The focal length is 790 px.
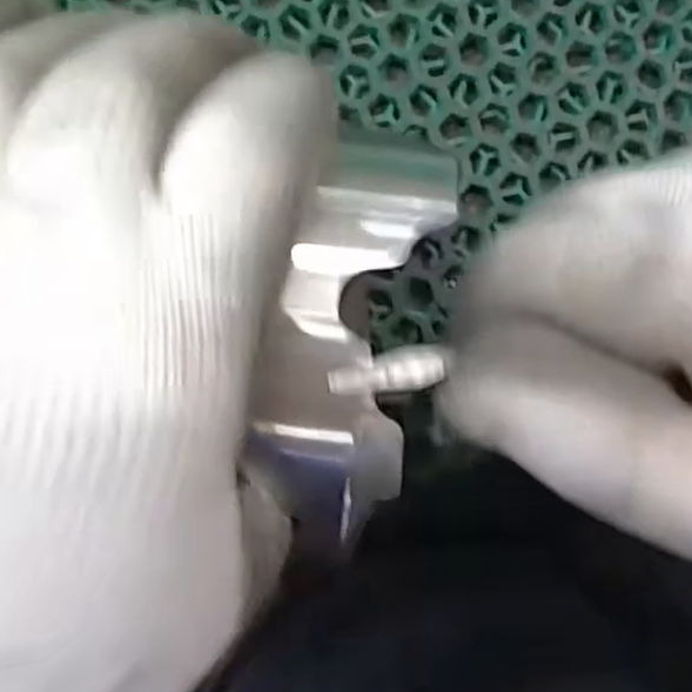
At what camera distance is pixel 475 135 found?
0.22m

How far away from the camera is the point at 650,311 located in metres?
0.12

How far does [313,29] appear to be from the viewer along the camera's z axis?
220 mm

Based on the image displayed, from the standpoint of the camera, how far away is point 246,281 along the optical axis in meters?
0.11

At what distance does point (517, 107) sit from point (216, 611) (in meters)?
0.16

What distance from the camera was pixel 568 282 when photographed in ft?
0.41

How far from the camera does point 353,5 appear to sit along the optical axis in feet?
0.72

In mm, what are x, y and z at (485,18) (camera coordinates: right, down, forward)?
(41, -96, 221)

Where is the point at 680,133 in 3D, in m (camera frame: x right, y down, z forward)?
(0.098, -0.062, 0.220)

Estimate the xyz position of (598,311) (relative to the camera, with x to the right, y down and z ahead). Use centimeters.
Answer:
(4.0, -0.6, 12.4)

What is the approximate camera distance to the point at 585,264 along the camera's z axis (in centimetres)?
12.4

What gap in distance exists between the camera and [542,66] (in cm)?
22.1

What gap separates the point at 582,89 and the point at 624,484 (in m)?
0.14

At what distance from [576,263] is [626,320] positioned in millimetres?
12

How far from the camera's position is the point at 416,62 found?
8.66 inches
